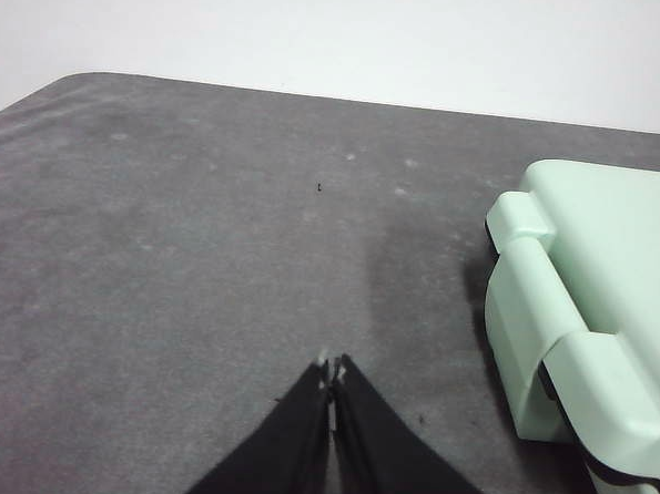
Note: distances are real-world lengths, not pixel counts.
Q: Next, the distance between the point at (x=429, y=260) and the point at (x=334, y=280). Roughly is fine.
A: 8 centimeters.
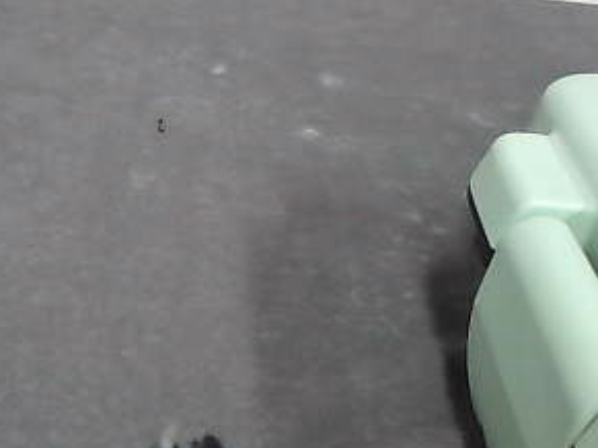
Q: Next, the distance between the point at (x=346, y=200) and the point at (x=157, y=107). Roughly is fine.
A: 12 centimeters.
